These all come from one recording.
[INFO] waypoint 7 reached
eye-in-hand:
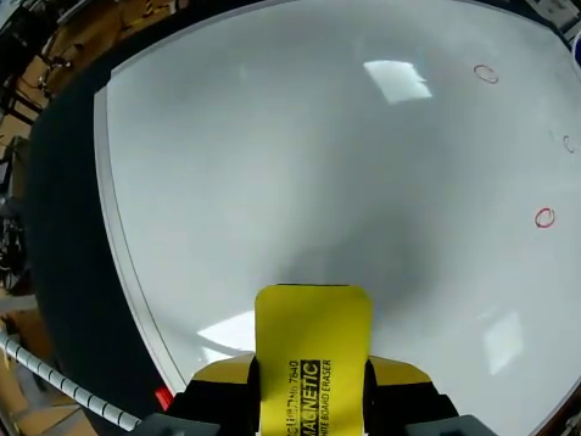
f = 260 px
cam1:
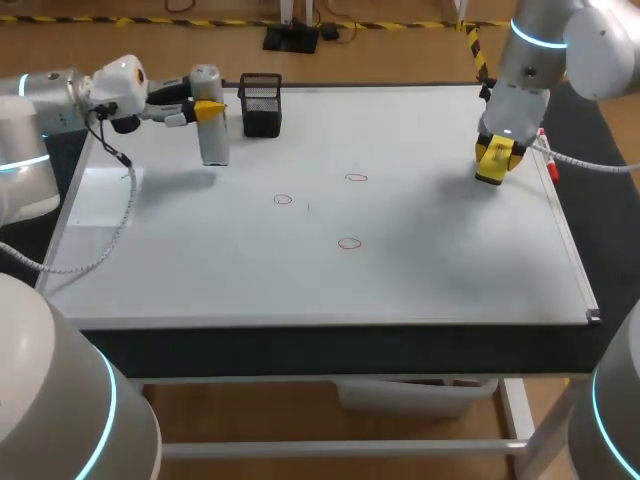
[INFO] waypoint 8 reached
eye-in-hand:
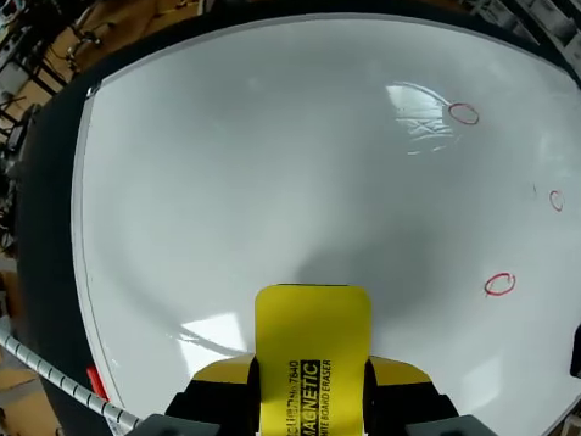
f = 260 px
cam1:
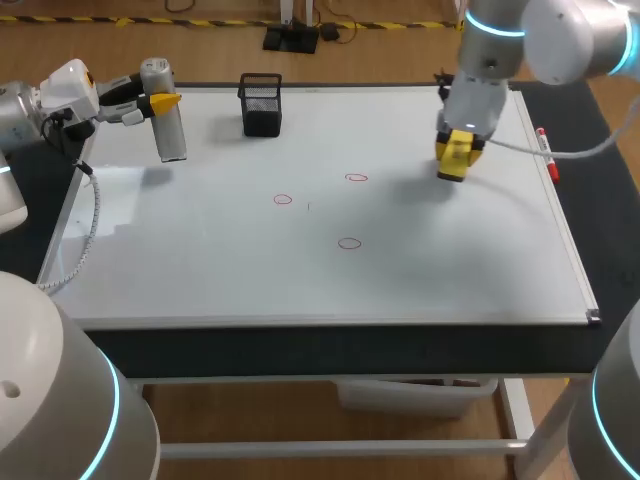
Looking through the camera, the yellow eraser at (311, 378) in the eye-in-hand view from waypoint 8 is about 85 millimeters away.
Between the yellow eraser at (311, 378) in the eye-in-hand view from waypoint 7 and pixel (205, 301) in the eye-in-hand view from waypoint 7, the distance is 96 millimeters.
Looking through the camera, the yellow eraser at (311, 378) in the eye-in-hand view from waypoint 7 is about 84 millimeters away.
